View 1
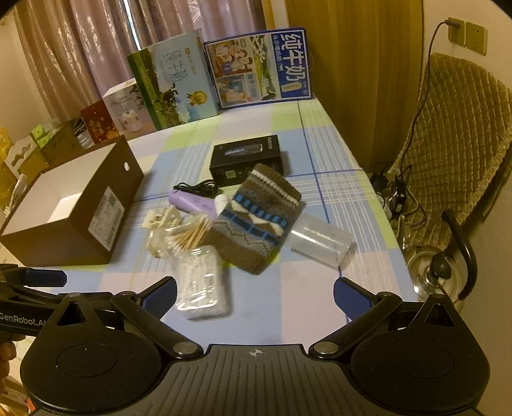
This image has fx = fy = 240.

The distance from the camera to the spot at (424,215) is 0.674 metres.
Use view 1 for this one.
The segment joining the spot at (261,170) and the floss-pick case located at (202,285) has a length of 0.177 metres.
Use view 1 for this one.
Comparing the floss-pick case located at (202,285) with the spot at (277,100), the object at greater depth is the spot at (277,100).
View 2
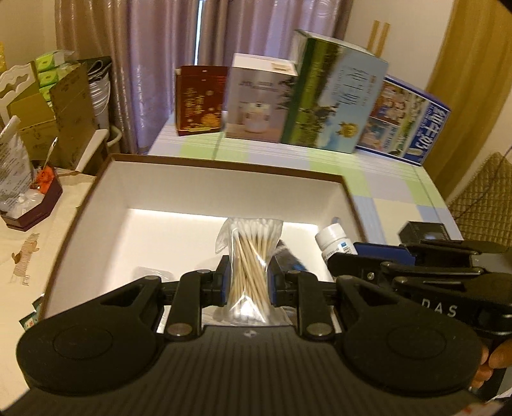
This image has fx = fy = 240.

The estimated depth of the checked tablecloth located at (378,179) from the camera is 0.542 metres.
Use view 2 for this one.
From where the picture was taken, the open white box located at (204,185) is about 0.337 metres away.
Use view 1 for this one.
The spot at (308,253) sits 0.297 metres from the camera.
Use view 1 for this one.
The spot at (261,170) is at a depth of 0.335 metres.
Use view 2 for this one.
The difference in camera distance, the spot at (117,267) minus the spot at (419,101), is -0.180 metres.
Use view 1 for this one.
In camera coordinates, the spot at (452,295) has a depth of 0.316 metres.
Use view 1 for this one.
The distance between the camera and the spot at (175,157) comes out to 0.545 metres.
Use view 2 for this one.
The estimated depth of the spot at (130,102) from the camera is 1.320 metres.
